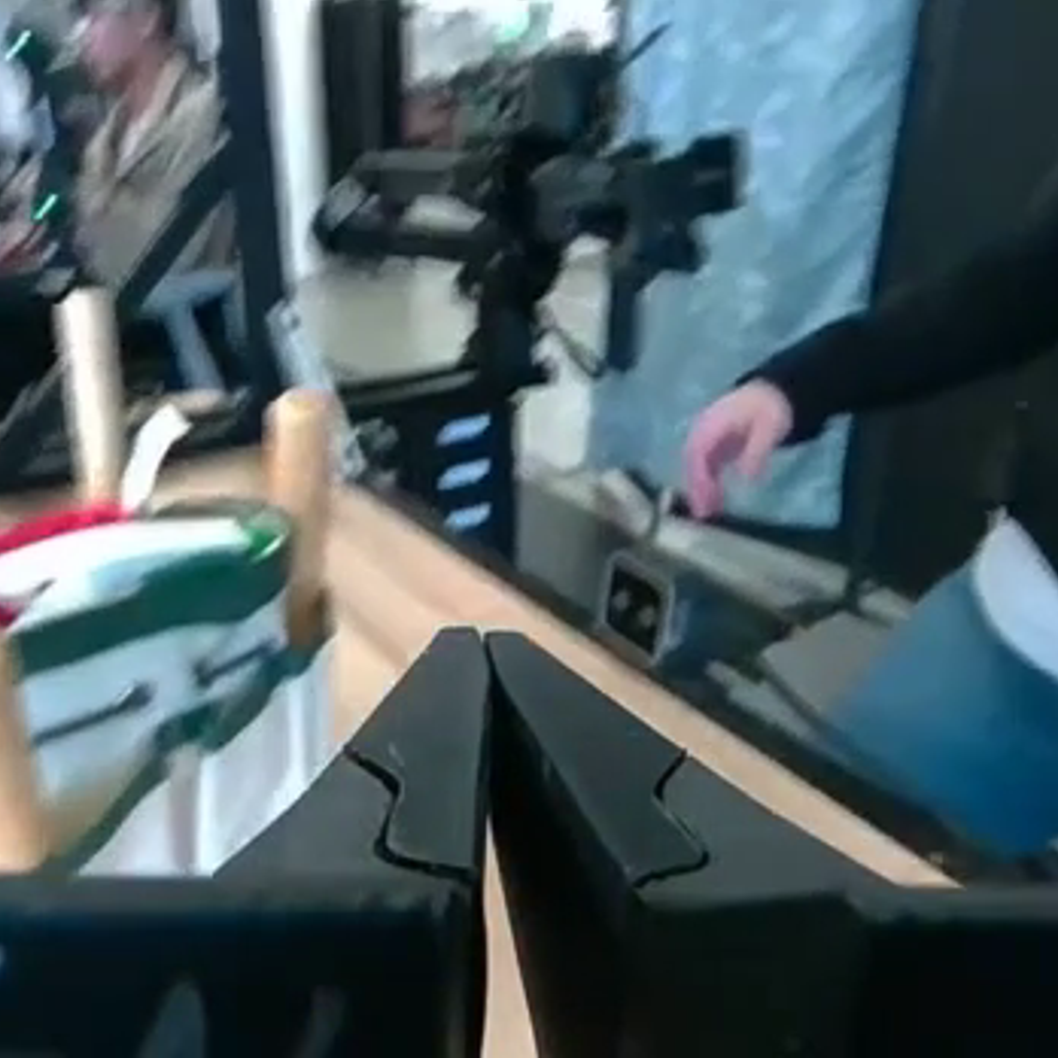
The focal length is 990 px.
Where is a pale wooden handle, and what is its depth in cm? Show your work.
Pixel: (299, 430)
Endpoints: (299, 390), (299, 639)
Size in pixels = 639 - 390 = 249 px
Physical size ~ 8.7 cm
Depth = focal length * physical size / size in pixels = 990 * 8.7 / 249 = 34.6 cm
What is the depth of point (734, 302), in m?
2.465
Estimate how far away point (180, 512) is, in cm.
34.3
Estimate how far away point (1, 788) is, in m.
0.227
